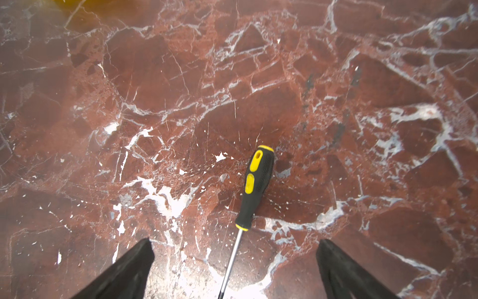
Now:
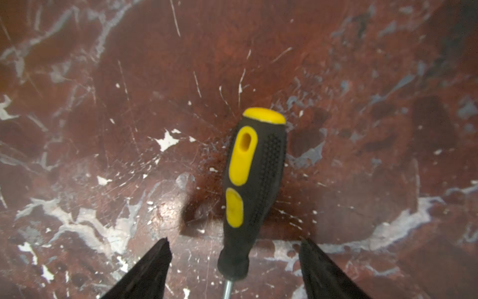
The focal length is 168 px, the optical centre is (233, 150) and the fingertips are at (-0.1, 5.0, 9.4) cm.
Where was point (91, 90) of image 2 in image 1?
[192, 131]
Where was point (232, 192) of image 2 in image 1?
[250, 175]
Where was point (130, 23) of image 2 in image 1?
[217, 111]
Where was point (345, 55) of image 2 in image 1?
[298, 134]
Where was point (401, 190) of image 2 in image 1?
[327, 195]
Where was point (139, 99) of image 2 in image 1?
[212, 138]
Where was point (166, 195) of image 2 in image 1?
[212, 184]
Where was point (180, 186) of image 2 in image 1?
[221, 180]
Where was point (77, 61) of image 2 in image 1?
[190, 119]
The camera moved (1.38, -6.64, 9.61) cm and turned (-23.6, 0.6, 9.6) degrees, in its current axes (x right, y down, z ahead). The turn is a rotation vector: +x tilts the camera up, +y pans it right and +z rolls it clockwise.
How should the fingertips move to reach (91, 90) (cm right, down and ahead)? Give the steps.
In image 1: (192, 131)
Lens distortion: small
Corrected for the turn = (192, 131) rotated by (23.6, -0.6, -9.6) degrees = (175, 62)
Disparity in x = 175 - 91 = 84 px
Pixels from centre = 175 - 233 = -58 px
Depth = (focal length · move right - pixels from centre · move ahead) / disparity = (168 · 1.38 - (-58) · 9.61) / 84 = (231.84 - (-557.38)) / 84 = 789.22 / 84 = 9.4 cm
Right of the camera ≈ -7.9 cm
Down from the camera ≈ -3.2 cm
Offset = (right, down, depth) - fingertips = (-7.9, -3.2, 9.4) - (-0.1, 5.0, 9.4) = (-7.8, -8.2, 0.0) cm
Is that point where the fingertips would close? no
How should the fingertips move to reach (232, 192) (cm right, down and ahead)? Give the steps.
In image 1: (250, 175)
Lens distortion: small
Corrected for the turn = (250, 175) rotated by (23.6, -0.6, -9.6) degrees = (247, 102)
Disparity in y = 102 - 192 = -90 px
Pixels from centre = 102 - 150 = -48 px
Depth = (focal length · move down - pixels from centre · move ahead) / disparity = (168 · (-6.64) - (-48) · 9.61) / (-90) = (-1115.52 - (-461.28)) / (-90) = -654.24 / (-90) = 7.3 cm
Right of the camera = (x - centre x) · depth / focal length = (232 - 233) · 7.3 / 168 = 0.0 cm
Down from the camera = (y - centre y) · depth / focal length = (192 - 150) · 7.3 / 168 = 1.8 cm
Offset = (right, down, depth) - fingertips = (0.0, 1.8, 7.3) - (-0.1, 5.0, 9.4) = (0.1, -3.2, -2.1) cm
Is that point where the fingertips would close? no
